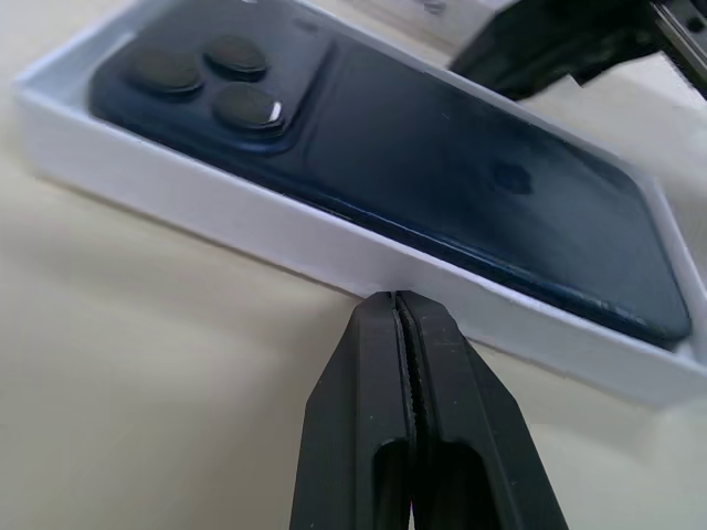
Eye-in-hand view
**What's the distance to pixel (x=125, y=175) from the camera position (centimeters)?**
9.4 cm.

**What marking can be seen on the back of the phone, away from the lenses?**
A dark apple-shaped logo

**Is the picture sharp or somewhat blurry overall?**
Somewhat blurry

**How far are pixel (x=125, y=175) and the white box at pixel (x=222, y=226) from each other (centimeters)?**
2.3 cm.

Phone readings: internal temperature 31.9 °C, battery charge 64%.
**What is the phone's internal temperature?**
31.9 °C

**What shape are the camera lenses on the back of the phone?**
Round

